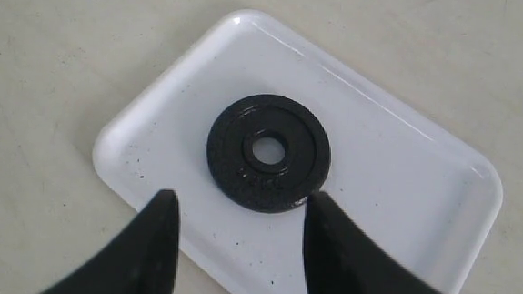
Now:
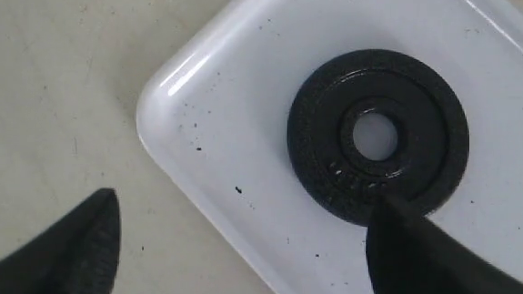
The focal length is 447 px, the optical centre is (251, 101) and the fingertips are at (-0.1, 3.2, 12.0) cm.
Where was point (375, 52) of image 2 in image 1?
[261, 96]
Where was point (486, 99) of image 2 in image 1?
[338, 122]
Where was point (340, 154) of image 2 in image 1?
[245, 162]
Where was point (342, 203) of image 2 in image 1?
[249, 197]
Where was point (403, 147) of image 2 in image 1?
[287, 153]
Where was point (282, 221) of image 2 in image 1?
[209, 221]
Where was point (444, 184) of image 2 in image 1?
[317, 173]
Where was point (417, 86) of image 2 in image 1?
[291, 113]
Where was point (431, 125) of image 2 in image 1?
[303, 136]
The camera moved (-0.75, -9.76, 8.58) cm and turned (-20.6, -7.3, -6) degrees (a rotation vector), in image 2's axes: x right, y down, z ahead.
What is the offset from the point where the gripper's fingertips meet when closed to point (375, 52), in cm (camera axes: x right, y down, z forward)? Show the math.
Same point in image 1: (261, 96)
Lens distortion: small
Corrected for the turn = (261, 96) rotated by (20.6, 7.3, 6) degrees = (331, -69)
Parallax in y = -69 - 52 = -121 px
Pixels from centre = -69 - 101 = -170 px
Depth = (focal length * move down - pixels from centre * move ahead) / parallax = (447 * (-9.76) - (-170) * 8.58) / (-121) = (-4362.72 - (-1458.6)) / (-121) = -2904.12 / (-121) = 24.0 cm
Right of the camera = (x - centre x) * depth / focal length = (375 - 251) * 24.0 / 447 = 6.7 cm
Down from the camera = (y - centre y) * depth / focal length = (52 - 101) * 24.0 / 447 = -2.6 cm
Offset = (right, down, depth) - fingertips = (6.7, -2.6, 24.0) - (-0.1, 3.2, 12.0) = (6.8, -5.8, 12.0) cm
Between the fingers? no
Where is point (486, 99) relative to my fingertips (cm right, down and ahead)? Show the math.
Same point in image 1: (338, 122)
Lens distortion: small
Corrected for the turn = (338, 122) rotated by (20.6, 7.3, 6) degrees = (411, -32)
Parallax in y = -32 - 99 = -131 px
Pixels from centre = -32 - 101 = -133 px
Depth = (focal length * move down - pixels from centre * move ahead) / parallax = (447 * (-9.76) - (-133) * 8.58) / (-131) = (-4362.72 - (-1141.14)) / (-131) = -3221.58 / (-131) = 24.6 cm
Right of the camera = (x - centre x) * depth / focal length = (486 - 251) * 24.6 / 447 = 12.9 cm
Down from the camera = (y - centre y) * depth / focal length = (99 - 101) * 24.6 / 447 = -0.1 cm
Offset = (right, down, depth) - fingertips = (12.9, -0.1, 24.6) - (-0.1, 3.2, 12.0) = (13.0, -3.3, 12.6) cm
Between the fingers? no
